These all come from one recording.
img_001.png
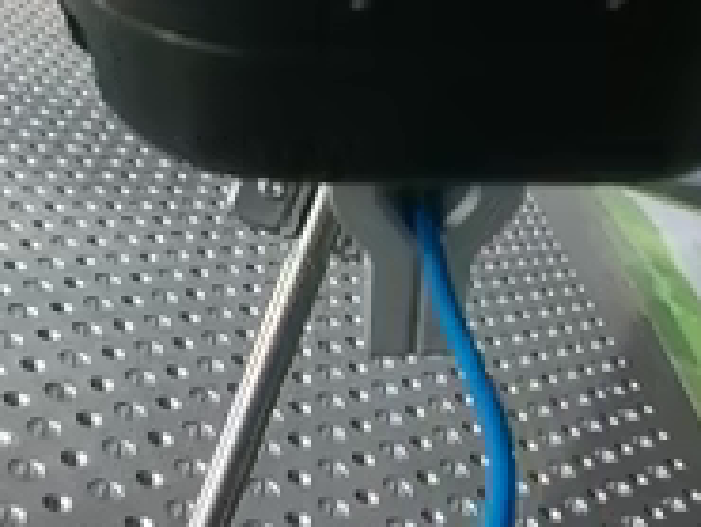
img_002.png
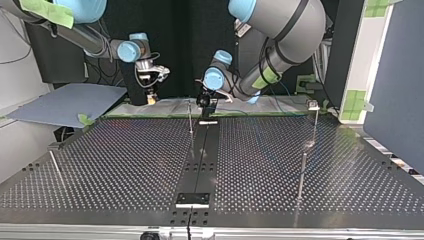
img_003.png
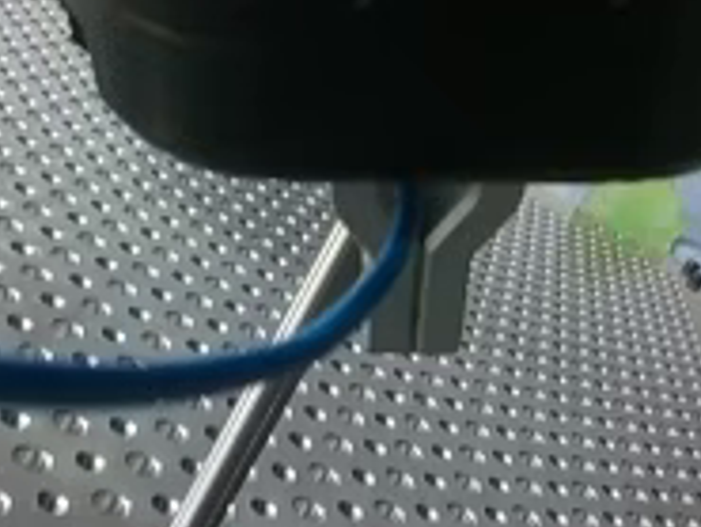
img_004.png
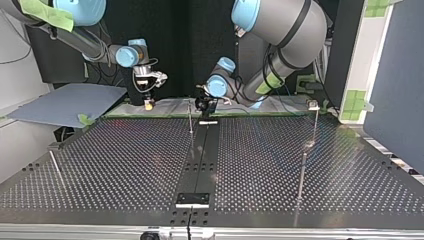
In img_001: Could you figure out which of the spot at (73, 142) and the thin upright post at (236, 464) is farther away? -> spot at (73, 142)
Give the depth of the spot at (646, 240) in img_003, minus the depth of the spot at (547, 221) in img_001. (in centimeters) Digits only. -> 16.0
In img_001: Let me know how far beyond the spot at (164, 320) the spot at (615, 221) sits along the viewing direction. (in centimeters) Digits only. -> 32.8
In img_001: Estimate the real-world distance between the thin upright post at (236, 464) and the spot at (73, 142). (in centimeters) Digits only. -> 32.9
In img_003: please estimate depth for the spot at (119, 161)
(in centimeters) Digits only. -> 44.9
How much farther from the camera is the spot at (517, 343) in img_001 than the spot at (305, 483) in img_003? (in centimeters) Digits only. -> 17.1
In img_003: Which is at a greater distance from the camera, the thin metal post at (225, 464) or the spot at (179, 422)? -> spot at (179, 422)
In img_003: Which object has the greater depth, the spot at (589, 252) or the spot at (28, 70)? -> spot at (589, 252)
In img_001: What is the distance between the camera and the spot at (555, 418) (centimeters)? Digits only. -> 41.4
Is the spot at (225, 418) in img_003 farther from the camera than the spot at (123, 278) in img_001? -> no
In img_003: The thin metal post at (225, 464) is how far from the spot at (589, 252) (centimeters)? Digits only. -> 52.6
